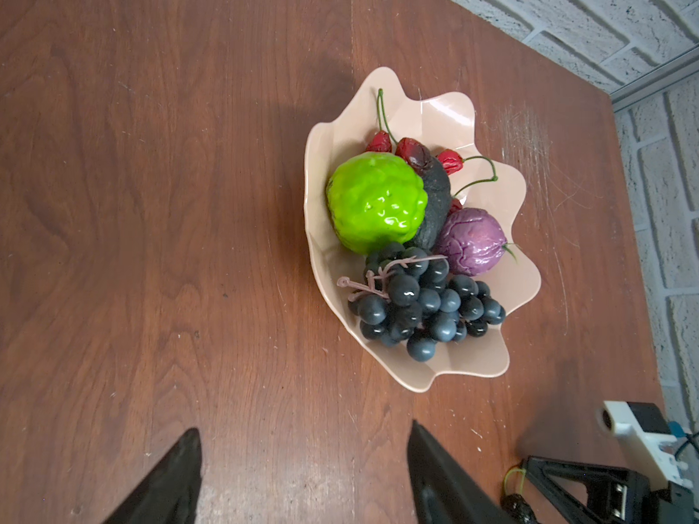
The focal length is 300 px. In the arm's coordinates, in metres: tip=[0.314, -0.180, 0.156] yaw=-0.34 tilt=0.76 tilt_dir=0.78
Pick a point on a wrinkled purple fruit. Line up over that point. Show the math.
Wrinkled purple fruit: pixel (472, 241)
Going straight down, the gripper lands at: (230, 381)
Error right in the picture ≈ 0.197 m
Error up in the picture ≈ 0.108 m
Picture right, in the arm's axes = (cos(yaw), sin(yaw)) = (cos(-0.34), sin(-0.34)) = (0.943, -0.333)
Picture up, in the arm's axes = (-sin(yaw), cos(yaw)) = (0.333, 0.943)
Move = error right × picture right + error up × picture up = 0.197 × (0.943, -0.333) + 0.108 × (0.333, 0.943) = (0.222, 0.036) m
Goal = tip + move = (0.314, -0.180) + (0.222, 0.036) = (0.536, -0.144) m
Distance to move = √(0.222² + 0.036²) = 0.225 m
Lined up before the move (within 0.02 m)? 0.225 ≥ 0.02, so no
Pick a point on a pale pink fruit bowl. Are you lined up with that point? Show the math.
Pale pink fruit bowl: pixel (437, 121)
Going straight down, the gripper lands at: (230, 381)
Error right in the picture ≈ 0.192 m
Error up in the picture ≈ 0.234 m
Picture right, in the arm's axes = (cos(yaw), sin(yaw)) = (cos(-0.34), sin(-0.34)) = (0.943, -0.333)
Picture up, in the arm's axes = (-sin(yaw), cos(yaw)) = (0.333, 0.943)
Move = error right × picture right + error up × picture up = 0.192 × (0.943, -0.333) + 0.234 × (0.333, 0.943) = (0.259, 0.157) m
Goal = tip + move = (0.314, -0.180) + (0.259, 0.157) = (0.573, -0.023) m
Distance to move = √(0.259² + 0.157²) = 0.303 m
Lined up (within 0.02 m)? 0.303 ≥ 0.02, so no
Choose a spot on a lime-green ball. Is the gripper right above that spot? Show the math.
Lime-green ball: pixel (376, 193)
Going straight down, the gripper lands at: (230, 381)
Error right in the picture ≈ 0.092 m
Error up in the picture ≈ 0.130 m
Picture right, in the arm's axes = (cos(yaw), sin(yaw)) = (cos(-0.34), sin(-0.34)) = (0.943, -0.333)
Picture up, in the arm's axes = (-sin(yaw), cos(yaw)) = (0.333, 0.943)
Move = error right × picture right + error up × picture up = 0.092 × (0.943, -0.333) + 0.130 × (0.333, 0.943) = (0.130, 0.092) m
Goal = tip + move = (0.314, -0.180) + (0.130, 0.092) = (0.444, -0.088) m
Distance to move = √(0.130² + 0.092²) = 0.159 m
Lined up (within 0.02 m)? 0.159 ≥ 0.02, so no
